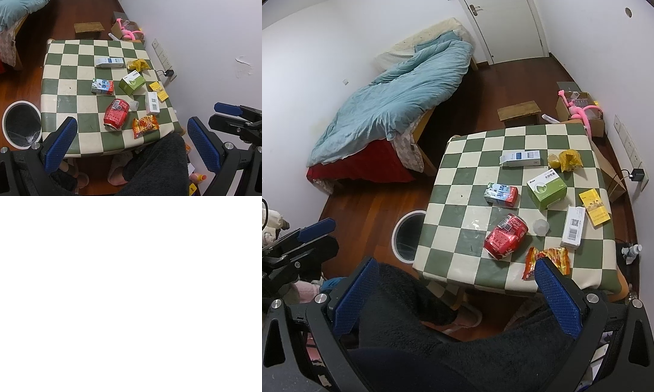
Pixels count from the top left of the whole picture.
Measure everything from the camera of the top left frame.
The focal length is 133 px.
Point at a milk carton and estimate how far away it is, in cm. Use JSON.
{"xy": [102, 86], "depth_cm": 51.3}
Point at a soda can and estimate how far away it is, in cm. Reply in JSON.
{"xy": [116, 114], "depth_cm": 44.4}
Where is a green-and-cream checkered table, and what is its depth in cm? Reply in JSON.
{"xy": [61, 83], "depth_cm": 48.8}
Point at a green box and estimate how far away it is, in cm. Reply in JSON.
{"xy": [131, 82], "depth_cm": 54.2}
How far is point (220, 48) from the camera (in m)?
0.650
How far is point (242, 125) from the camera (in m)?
0.105
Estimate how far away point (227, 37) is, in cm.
60.1
